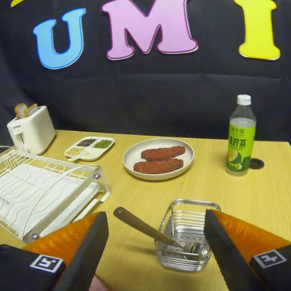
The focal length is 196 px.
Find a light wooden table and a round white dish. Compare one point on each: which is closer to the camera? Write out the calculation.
Light wooden table: at (272, 194), depth ≈ 35.7 cm
Round white dish: at (131, 158), depth ≈ 55.6 cm
Comparison: 35.7 < 55.6
Answer: light wooden table
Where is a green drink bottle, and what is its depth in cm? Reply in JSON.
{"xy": [241, 136], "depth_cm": 39.8}
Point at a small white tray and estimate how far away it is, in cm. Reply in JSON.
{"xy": [90, 147], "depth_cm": 62.8}
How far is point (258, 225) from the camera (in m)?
0.288
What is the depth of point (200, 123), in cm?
73.7
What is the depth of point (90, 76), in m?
0.749
